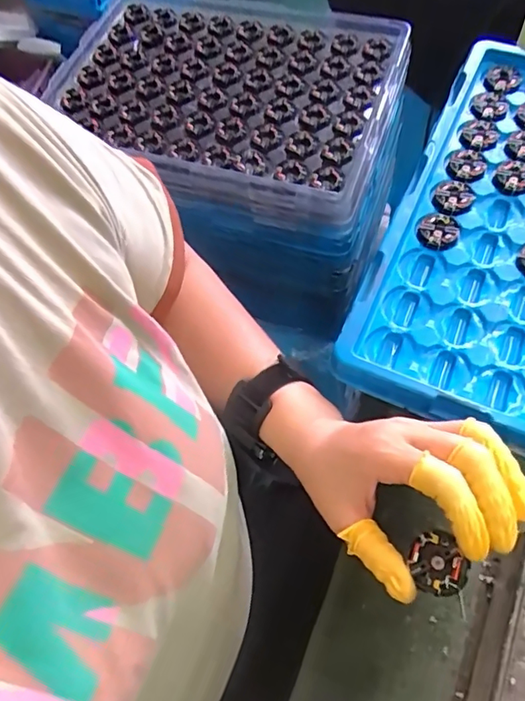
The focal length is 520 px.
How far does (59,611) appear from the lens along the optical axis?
0.761ft

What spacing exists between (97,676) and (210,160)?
1.502 ft

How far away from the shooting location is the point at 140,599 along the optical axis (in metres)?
0.265

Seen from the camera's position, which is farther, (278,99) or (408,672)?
(278,99)

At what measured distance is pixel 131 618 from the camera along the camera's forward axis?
26.1 centimetres

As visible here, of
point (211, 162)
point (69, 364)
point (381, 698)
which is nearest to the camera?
point (69, 364)

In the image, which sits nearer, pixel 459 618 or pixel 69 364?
pixel 69 364

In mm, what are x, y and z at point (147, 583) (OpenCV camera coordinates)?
(-59, 120, 268)

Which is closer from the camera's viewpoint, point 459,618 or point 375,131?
point 459,618

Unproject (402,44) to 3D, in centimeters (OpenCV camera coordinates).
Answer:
(16.2, -35.6, 60.4)

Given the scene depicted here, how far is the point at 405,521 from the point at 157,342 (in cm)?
19.9

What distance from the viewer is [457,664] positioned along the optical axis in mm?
296

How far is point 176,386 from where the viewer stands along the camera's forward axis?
32.3cm

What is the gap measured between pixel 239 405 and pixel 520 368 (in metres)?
0.202

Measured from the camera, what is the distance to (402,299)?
0.399 m

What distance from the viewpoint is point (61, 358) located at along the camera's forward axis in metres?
0.234

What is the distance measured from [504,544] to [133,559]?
187 mm

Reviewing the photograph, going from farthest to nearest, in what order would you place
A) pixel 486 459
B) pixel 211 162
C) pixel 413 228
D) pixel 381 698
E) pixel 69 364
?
pixel 211 162, pixel 413 228, pixel 381 698, pixel 486 459, pixel 69 364

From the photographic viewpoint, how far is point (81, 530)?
24.7 centimetres

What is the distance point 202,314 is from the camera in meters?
0.404

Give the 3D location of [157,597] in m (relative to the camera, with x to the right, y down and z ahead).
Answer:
(-0.055, 0.130, 0.273)

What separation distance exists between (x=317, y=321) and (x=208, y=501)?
16.27 inches

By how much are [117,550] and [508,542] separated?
19.5 centimetres
